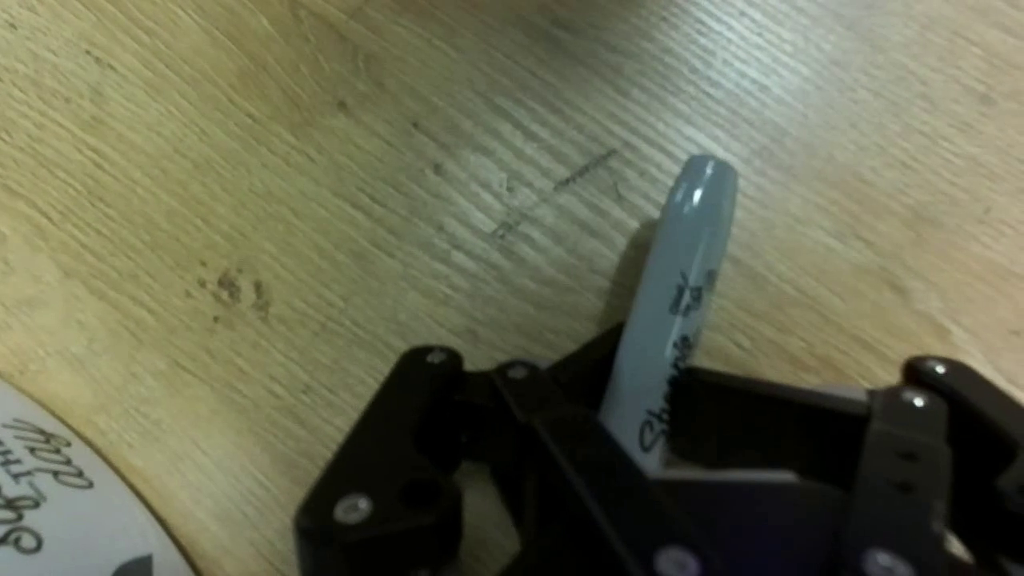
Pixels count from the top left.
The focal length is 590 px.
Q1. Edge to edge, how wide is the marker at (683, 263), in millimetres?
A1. 17 millimetres.

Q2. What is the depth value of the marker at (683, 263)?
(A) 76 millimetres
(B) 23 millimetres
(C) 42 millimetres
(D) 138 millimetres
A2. (D) 138 millimetres

